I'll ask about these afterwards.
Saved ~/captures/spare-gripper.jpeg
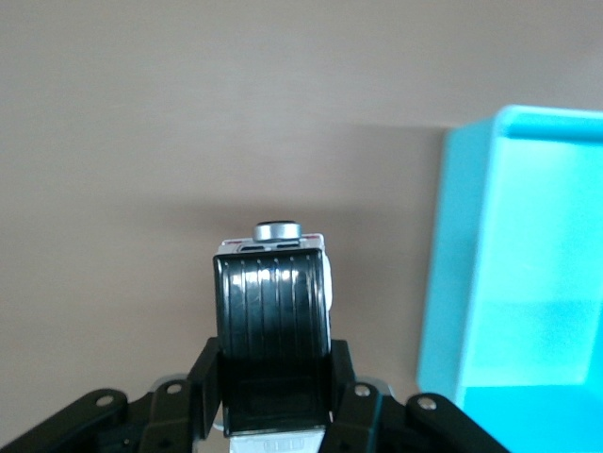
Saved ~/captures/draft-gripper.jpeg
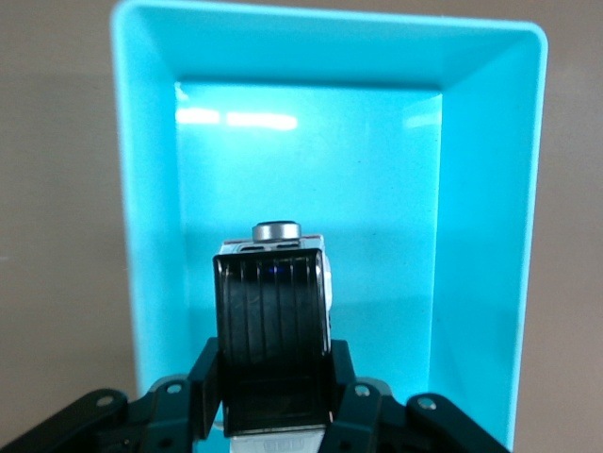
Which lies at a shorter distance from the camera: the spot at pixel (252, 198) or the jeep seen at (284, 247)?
The jeep seen at (284, 247).

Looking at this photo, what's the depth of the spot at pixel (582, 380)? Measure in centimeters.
~37.1 cm.

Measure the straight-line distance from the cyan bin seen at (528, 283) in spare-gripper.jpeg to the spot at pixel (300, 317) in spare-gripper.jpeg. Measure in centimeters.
~37.2 cm.

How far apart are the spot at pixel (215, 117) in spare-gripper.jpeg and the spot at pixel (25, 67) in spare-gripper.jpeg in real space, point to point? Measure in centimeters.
~16.8 cm.

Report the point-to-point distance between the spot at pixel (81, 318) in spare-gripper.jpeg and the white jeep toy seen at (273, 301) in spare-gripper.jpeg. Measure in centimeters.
~31.2 cm.

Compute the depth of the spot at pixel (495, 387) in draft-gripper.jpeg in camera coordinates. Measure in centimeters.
~25.5 cm.

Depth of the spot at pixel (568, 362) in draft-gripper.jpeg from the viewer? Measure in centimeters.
~36.5 cm.

